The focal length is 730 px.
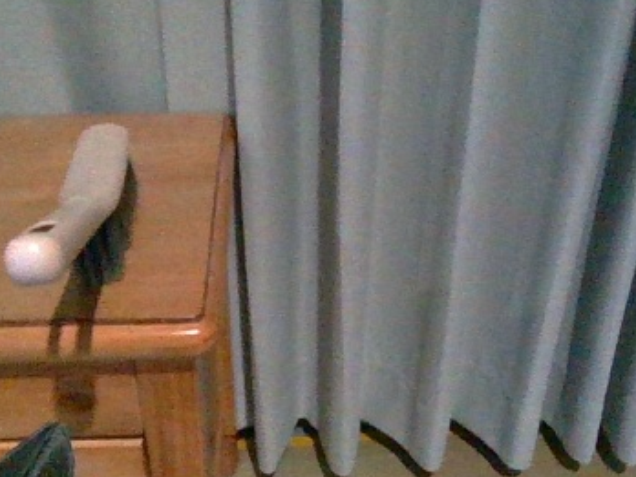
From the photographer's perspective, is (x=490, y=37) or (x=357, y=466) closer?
(x=490, y=37)

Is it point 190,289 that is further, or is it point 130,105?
point 130,105

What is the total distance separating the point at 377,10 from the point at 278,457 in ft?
1.959

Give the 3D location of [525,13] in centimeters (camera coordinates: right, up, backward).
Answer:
(20.6, 22.3, -74.3)

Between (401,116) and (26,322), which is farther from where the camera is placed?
(401,116)

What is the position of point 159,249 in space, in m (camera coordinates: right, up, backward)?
(-0.108, -0.008, -0.497)

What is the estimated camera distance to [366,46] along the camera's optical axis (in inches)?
28.18

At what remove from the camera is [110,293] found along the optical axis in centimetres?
44.8

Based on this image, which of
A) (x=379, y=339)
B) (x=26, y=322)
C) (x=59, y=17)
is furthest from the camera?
(x=379, y=339)

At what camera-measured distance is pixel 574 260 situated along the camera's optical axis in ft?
2.726

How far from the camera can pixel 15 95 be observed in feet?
2.447

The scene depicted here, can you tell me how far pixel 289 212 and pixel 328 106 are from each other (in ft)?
0.415

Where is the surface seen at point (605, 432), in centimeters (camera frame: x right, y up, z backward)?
(41.1, -27.7, -102.6)

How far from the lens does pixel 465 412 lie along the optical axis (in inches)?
39.76

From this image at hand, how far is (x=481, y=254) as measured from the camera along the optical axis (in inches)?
34.06

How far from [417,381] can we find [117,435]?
560mm

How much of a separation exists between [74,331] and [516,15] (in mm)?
539

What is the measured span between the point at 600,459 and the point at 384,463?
0.314 meters

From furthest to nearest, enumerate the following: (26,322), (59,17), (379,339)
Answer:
(379,339)
(59,17)
(26,322)

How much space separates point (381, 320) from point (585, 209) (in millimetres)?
281

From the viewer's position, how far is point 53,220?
1.307ft

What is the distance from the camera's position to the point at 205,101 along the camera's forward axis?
0.758m

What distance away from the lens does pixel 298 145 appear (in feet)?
2.573
